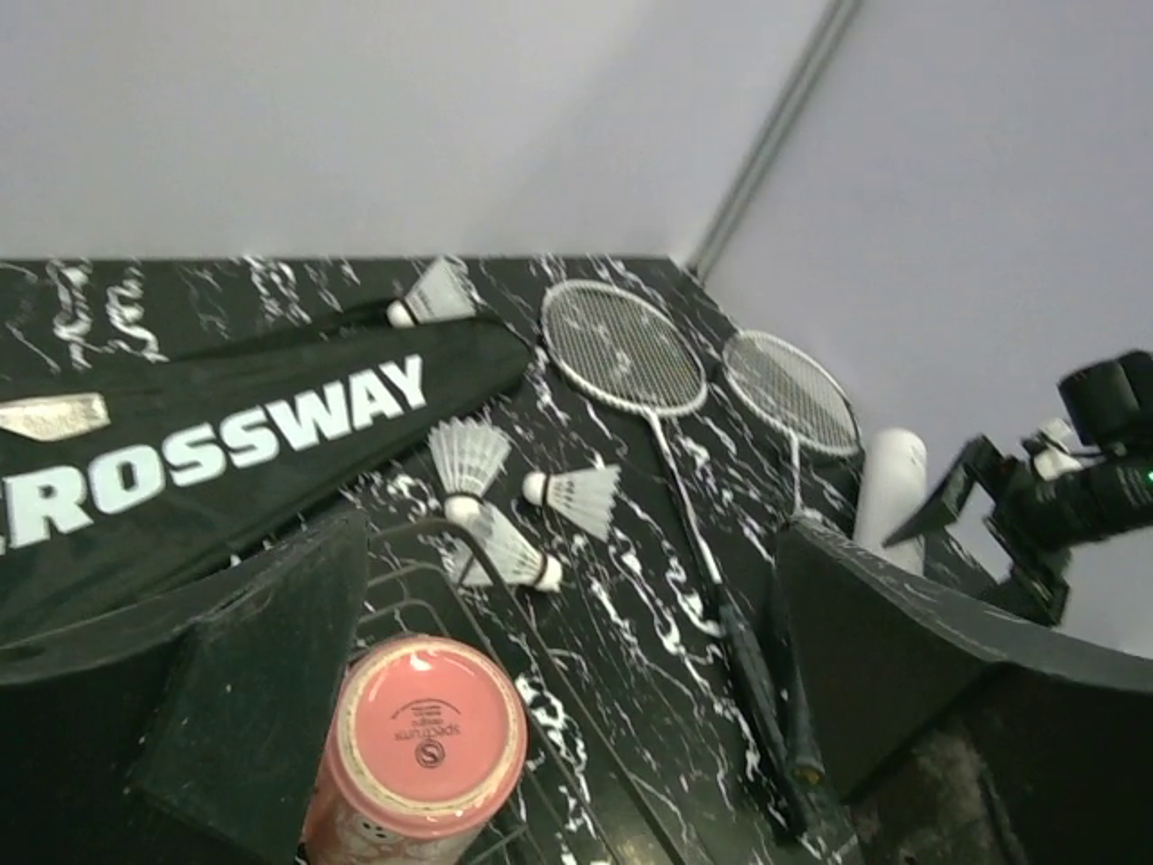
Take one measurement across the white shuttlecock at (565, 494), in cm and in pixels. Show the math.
True size: about 8.1 cm
Opposite edges: (522, 485), (612, 504)
Size in pixels = sqrt((612 - 522)^2 + (504 - 485)^2) = 92 px
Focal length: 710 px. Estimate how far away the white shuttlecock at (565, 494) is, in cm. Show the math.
Distance = focal length * true size / size in pixels = 710 * 8.1 / 92 = 62.5 cm
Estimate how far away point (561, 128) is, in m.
0.789
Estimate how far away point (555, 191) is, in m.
0.856
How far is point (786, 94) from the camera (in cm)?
93.4
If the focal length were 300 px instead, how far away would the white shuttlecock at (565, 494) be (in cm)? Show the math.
Distance = focal length * true size / size in pixels = 300 * 8.1 / 92 = 26.4 cm
